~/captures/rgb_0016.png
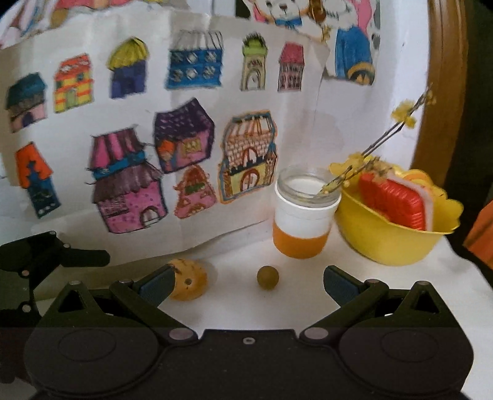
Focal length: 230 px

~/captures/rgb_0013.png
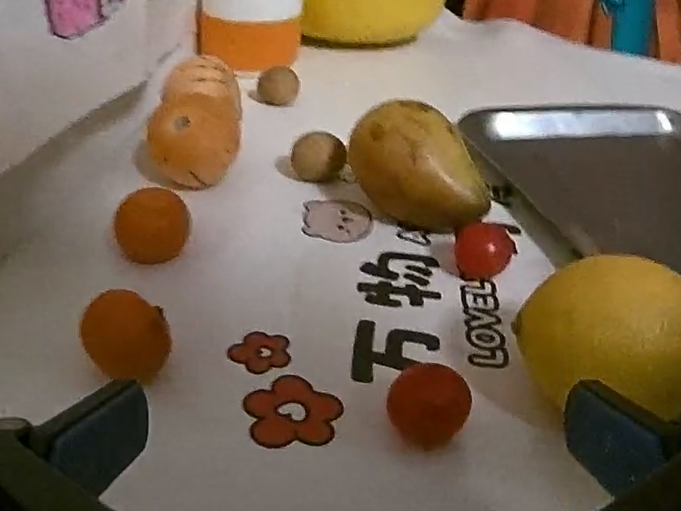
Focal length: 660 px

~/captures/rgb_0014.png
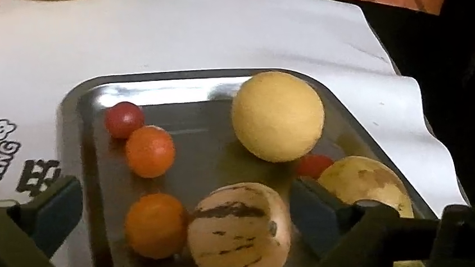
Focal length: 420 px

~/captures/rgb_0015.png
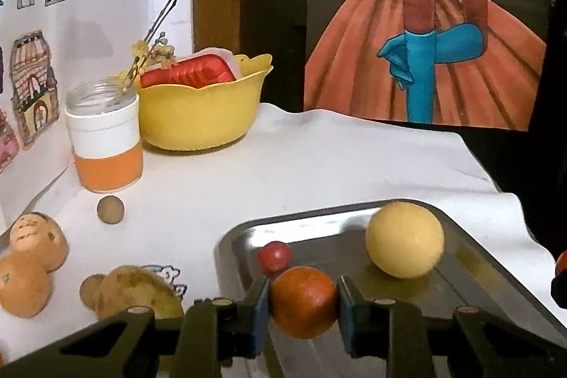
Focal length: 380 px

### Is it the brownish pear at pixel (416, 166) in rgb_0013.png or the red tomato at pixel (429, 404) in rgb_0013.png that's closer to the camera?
The red tomato

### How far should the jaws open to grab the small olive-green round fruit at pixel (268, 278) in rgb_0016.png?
2.7 cm

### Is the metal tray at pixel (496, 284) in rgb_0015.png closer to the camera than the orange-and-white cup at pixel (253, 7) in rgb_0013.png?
Yes

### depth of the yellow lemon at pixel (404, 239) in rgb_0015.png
26.1 cm

